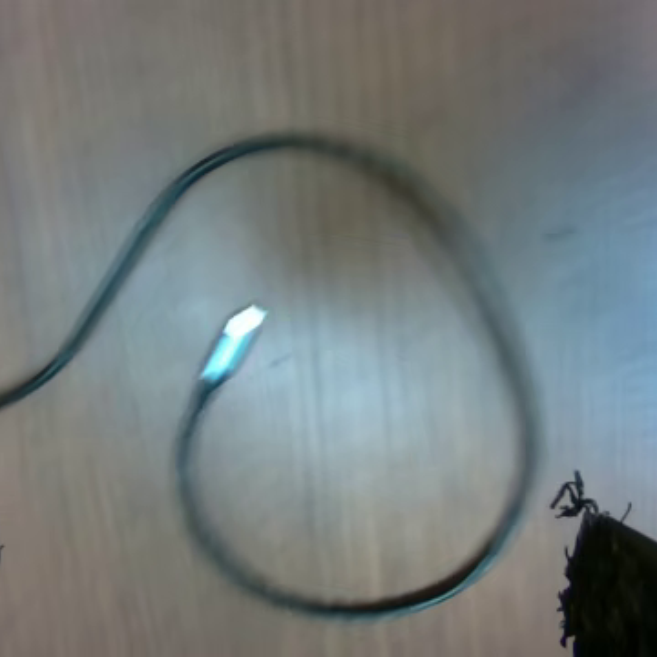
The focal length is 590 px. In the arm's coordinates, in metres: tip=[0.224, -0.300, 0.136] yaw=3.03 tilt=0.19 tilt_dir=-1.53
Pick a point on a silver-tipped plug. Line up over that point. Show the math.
Silver-tipped plug: pixel (241, 327)
Spot straight below the gripper: (299, 328)
Gap right in the image ≈ -0.023 m
Gap up in the image ≈ 0.000 m
Image right, in the arm's axes = (cos(yaw), sin(yaw)) = (cos(3.03), sin(3.03)) = (-0.994, 0.111)
Image up, in the arm's axes = (-sin(yaw), cos(yaw)) = (-0.111, -0.994)
Move = gap right × image right + gap up × image up = -0.023 × (-0.994, 0.111) + 0.000 × (-0.111, -0.994) = (0.023, -0.003) m
New position = tip + move = (0.224, -0.300) + (0.023, -0.003) = (0.247, -0.303) m
Length of the move = √(0.023² + (-0.003)²) = 0.023 m
Lined up already (within 0.02 m)? 0.023 ≥ 0.02, so no
